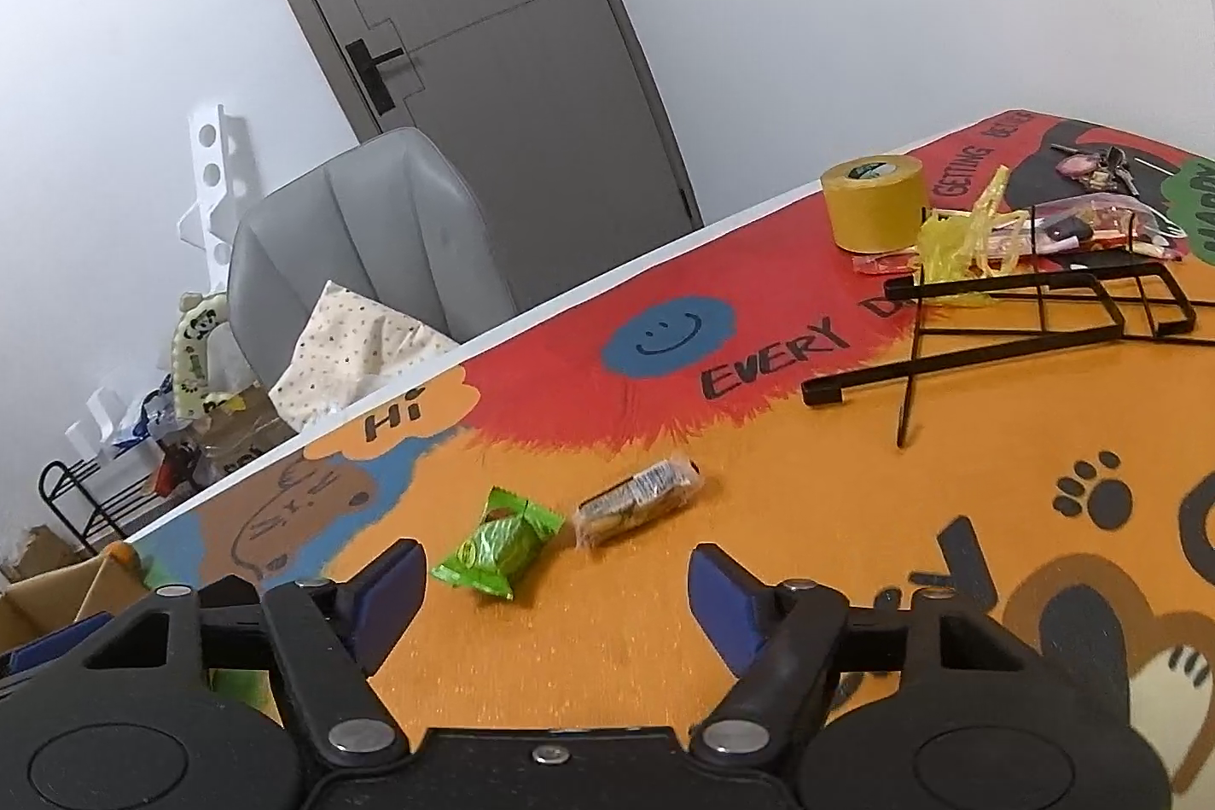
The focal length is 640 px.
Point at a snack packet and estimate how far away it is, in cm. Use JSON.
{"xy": [667, 486], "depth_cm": 29.0}
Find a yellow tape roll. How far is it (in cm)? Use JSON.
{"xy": [875, 197], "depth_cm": 37.9}
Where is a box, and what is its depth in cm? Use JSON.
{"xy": [31, 609], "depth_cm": 30.8}
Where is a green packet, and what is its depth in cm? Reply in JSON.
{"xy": [515, 528], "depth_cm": 29.6}
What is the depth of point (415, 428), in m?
0.467
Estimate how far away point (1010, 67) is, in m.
0.547
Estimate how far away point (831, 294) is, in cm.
38.8
